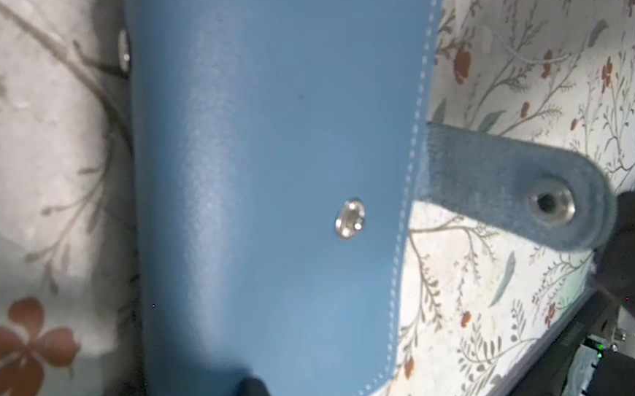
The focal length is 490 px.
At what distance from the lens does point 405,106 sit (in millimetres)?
114

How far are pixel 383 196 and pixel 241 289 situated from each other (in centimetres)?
4.3

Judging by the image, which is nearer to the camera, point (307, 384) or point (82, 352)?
point (82, 352)

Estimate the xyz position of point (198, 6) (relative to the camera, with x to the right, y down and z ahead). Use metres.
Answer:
(-0.016, -0.025, 0.065)

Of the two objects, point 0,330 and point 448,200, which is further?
point 448,200

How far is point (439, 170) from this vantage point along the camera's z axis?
13.6cm

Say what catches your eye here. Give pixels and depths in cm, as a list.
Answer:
- card holder [276, 146]: 8.5 cm

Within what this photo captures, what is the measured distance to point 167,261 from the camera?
0.252 feet

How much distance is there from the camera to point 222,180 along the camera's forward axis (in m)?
0.078

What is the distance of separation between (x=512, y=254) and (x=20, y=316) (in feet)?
0.742

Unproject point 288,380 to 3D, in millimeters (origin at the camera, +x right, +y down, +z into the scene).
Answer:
(-7, 34, 108)

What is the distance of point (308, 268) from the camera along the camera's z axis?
10.3cm

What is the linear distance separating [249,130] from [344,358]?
6.5cm

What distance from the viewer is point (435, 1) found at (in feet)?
0.362

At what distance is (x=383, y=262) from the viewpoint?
0.126m

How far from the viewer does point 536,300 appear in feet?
1.004

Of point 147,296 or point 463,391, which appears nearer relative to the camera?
point 147,296
